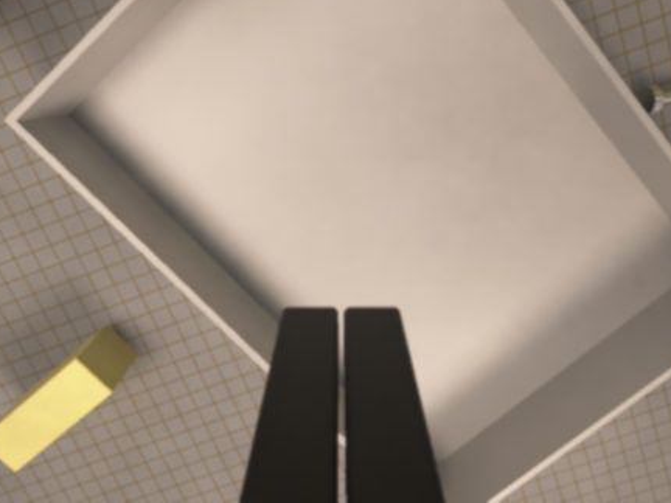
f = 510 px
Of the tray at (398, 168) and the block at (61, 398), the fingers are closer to the tray.
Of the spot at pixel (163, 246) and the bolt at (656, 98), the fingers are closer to the spot at pixel (163, 246).
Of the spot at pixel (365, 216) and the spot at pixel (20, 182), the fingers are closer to the spot at pixel (365, 216).
